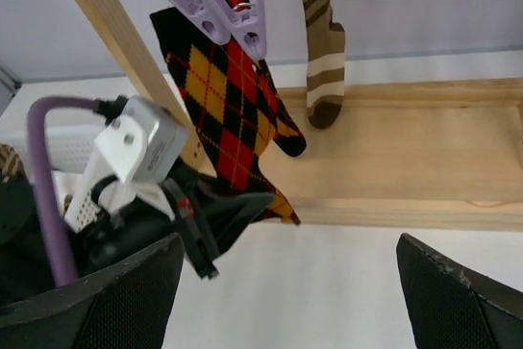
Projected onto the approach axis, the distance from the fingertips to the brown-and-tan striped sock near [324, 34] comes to 42 cm.
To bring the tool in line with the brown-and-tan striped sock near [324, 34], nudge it right.
